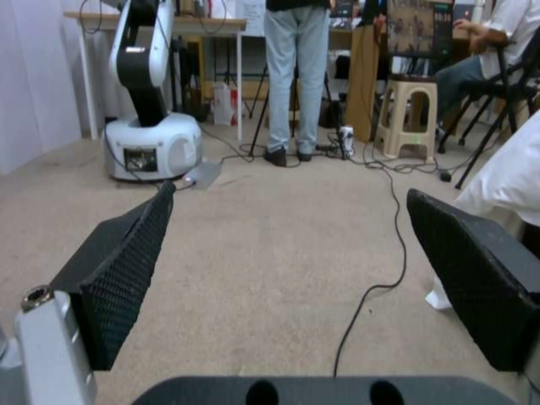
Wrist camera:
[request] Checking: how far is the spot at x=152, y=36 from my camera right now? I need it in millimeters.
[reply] 1434
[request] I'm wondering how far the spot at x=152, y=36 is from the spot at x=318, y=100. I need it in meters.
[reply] 1.046
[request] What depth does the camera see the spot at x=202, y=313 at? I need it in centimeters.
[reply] 79.7
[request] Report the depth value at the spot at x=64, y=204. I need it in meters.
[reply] 1.321
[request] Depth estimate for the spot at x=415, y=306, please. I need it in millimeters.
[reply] 829
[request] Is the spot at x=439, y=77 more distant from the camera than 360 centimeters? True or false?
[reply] False
